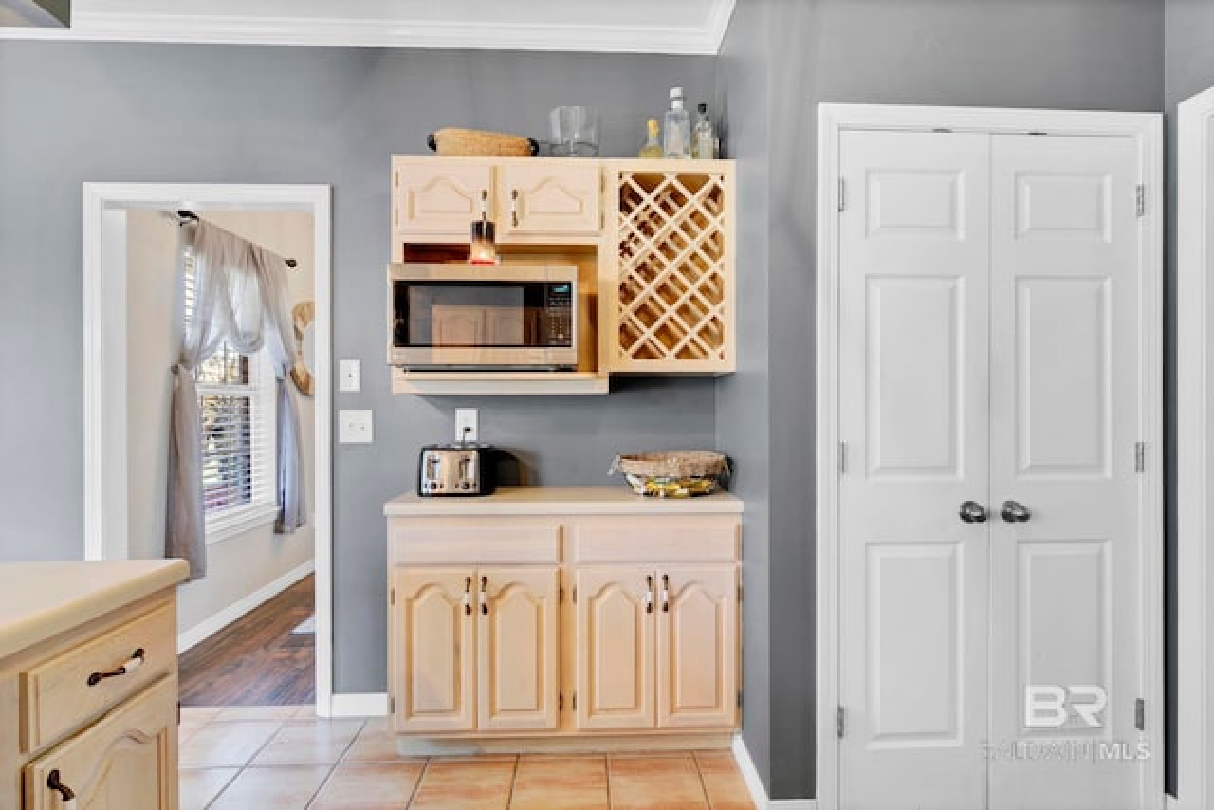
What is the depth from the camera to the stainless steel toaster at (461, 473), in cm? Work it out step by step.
Opposite edges: (417, 471), (496, 471)
True size parallel to the image plane ~ 28.4 cm
Size in pixels = 496 - 417 = 79 px
Focal length ~ 690 px
Depth = focal length * true size / size in pixels = 690 * 28.4 / 79 = 248.1 cm
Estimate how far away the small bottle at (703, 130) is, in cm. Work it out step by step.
Opposite edges: (705, 102), (705, 159)
True size parallel to the image plane ~ 21.1 cm
Size in pixels = 159 - 102 = 57 px
Depth = focal length * true size / size in pixels = 690 * 21.1 / 57 = 255.4 cm
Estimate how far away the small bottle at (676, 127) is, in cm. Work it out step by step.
Opposite edges: (676, 86), (676, 158)
True size parallel to the image plane ~ 26.7 cm
Size in pixels = 158 - 86 = 72 px
Depth = focal length * true size / size in pixels = 690 * 26.7 / 72 = 255.9 cm
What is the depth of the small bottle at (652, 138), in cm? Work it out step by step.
Opposite edges: (650, 117), (650, 158)
True size parallel to the image plane ~ 15.3 cm
Size in pixels = 158 - 117 = 41 px
Depth = focal length * true size / size in pixels = 690 * 15.3 / 41 = 257.5 cm
